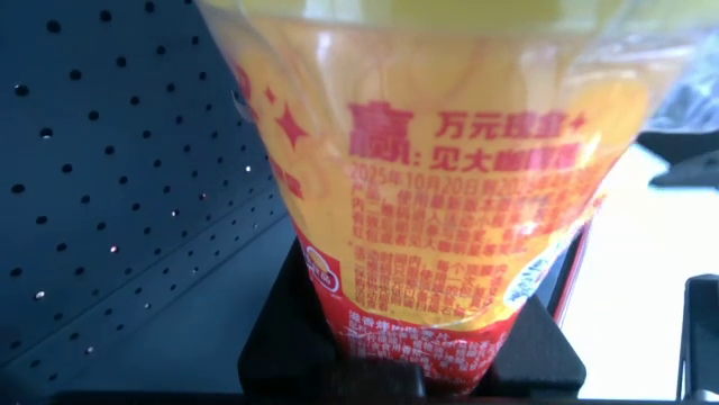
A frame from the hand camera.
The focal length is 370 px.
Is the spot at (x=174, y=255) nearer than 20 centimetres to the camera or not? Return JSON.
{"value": false}
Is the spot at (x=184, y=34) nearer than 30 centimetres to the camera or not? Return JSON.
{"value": true}
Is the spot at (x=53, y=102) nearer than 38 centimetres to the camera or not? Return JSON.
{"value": true}
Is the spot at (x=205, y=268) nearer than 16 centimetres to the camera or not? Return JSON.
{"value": false}
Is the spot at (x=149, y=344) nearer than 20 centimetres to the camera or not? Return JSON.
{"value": false}
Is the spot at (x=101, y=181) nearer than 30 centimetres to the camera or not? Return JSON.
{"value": true}
